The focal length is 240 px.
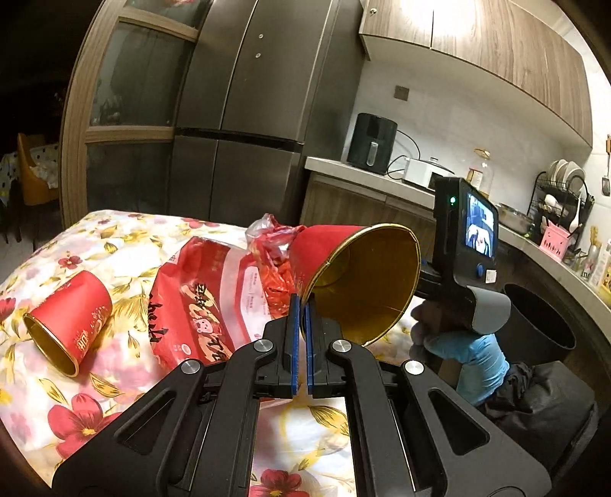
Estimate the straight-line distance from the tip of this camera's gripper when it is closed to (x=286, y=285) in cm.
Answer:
11.5

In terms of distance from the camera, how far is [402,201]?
31.74 inches

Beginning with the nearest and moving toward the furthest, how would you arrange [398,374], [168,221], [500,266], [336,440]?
[398,374] < [336,440] < [168,221] < [500,266]

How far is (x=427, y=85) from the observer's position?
3.334ft

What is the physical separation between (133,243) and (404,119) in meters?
1.427

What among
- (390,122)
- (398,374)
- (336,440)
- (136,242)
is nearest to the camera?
(398,374)

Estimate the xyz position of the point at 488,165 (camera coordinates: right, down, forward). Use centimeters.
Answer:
(96.9, -40.6, 87.0)

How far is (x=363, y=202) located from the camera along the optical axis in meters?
0.865

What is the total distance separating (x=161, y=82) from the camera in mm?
830

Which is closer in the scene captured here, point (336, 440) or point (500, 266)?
point (336, 440)

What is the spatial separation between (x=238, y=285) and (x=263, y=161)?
71.2 centimetres

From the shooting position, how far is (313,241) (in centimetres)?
13.2

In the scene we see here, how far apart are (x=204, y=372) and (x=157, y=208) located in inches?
54.25

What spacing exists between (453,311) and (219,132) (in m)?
1.006

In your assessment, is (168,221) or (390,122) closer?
(168,221)

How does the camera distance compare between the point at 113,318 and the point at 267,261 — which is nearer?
the point at 113,318

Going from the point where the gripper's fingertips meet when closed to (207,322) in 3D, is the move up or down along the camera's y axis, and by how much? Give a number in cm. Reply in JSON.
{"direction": "down", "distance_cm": 2.5}

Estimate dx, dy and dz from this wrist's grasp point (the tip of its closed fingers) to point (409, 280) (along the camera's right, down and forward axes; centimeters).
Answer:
(6.6, -1.2, 0.0)

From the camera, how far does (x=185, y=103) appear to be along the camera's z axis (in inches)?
35.20

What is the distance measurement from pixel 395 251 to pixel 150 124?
1309 millimetres

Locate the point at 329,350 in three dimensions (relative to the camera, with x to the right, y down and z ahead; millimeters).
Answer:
(10, 39, 79)

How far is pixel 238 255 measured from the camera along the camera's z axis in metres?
0.206

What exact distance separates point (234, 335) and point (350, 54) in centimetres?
126.1

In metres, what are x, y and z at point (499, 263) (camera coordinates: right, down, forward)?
(0.801, 0.083, 0.693)

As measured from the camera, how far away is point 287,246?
0.321 meters

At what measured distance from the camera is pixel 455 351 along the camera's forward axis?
12.9 cm

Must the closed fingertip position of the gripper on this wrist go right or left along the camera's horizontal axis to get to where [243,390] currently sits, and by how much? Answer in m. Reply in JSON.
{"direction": "left", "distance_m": 0.017}
